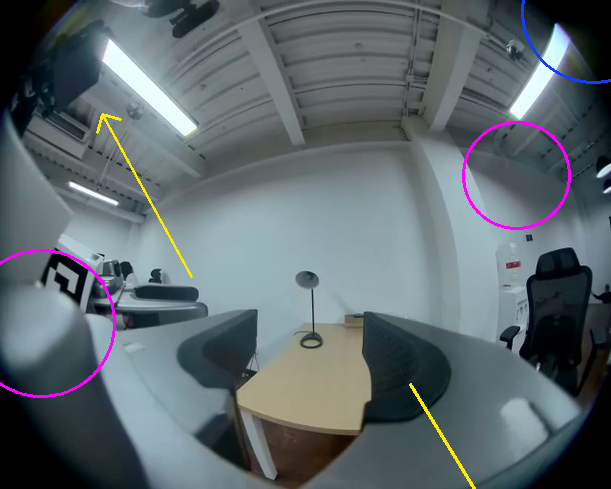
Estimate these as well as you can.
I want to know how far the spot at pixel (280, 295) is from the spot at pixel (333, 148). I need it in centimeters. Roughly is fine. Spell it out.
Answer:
One hundred sixty-eight centimetres.
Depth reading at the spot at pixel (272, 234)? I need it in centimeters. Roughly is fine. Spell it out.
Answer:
One hundred forty-eight centimetres.
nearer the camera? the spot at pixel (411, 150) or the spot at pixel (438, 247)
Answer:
The spot at pixel (438, 247).
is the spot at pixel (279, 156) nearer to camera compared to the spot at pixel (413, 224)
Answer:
No.
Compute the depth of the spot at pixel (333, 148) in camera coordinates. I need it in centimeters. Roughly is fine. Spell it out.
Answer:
One hundred forty-six centimetres.
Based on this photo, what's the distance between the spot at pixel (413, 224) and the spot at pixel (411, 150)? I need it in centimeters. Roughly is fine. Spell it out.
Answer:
Ninety-two centimetres.
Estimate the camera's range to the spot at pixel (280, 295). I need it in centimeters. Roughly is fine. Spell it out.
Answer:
One hundred thirty-four centimetres.
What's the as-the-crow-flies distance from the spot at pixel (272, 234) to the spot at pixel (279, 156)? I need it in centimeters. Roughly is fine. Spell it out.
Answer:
Ninety-six centimetres.
